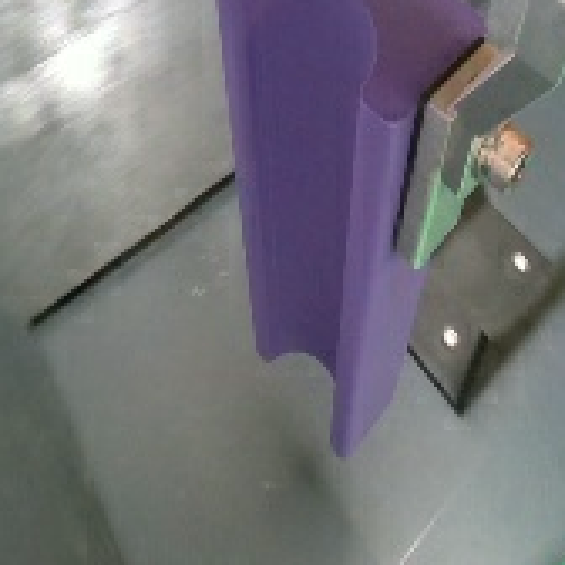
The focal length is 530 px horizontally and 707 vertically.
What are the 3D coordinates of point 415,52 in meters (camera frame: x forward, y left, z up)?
(0.115, -0.030, 0.039)

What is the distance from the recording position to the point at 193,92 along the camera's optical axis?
16.44 inches

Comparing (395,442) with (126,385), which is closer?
(395,442)

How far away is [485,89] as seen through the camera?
97 millimetres

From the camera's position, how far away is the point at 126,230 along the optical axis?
40.3 centimetres

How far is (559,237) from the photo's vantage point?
15.74 inches

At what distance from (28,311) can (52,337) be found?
22 mm

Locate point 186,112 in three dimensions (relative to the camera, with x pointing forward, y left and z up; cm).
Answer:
(41.6, 7.6, 10.1)

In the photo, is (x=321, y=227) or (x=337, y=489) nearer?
(x=321, y=227)

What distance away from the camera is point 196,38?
417 millimetres

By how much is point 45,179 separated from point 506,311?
1.098 feet

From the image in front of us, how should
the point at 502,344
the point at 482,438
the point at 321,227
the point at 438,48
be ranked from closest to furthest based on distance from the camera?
the point at 438,48
the point at 321,227
the point at 502,344
the point at 482,438

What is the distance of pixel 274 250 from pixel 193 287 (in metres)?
0.20

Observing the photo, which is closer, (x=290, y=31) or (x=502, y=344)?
(x=290, y=31)

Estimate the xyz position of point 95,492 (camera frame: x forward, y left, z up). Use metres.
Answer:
(0.334, 0.115, -0.097)

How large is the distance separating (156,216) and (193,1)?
133 millimetres

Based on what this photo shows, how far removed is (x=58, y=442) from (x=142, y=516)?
0.06 meters

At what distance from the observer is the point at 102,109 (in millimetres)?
392

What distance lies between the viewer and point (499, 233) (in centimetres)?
39.5

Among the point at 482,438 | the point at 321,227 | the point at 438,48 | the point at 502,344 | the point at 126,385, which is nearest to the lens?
the point at 438,48

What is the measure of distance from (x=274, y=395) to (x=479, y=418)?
0.14 metres

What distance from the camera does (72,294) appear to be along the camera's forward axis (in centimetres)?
39.6

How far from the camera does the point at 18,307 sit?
1.237 feet
